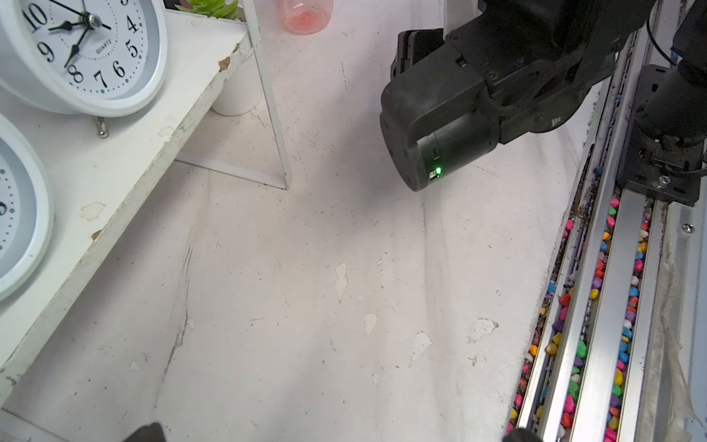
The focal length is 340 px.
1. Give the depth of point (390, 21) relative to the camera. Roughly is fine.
22 in
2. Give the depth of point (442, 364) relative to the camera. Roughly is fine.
11 in
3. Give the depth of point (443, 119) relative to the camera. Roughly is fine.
8 in
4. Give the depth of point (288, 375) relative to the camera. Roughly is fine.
11 in
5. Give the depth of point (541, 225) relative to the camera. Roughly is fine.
14 in
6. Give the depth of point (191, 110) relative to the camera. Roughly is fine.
8 in
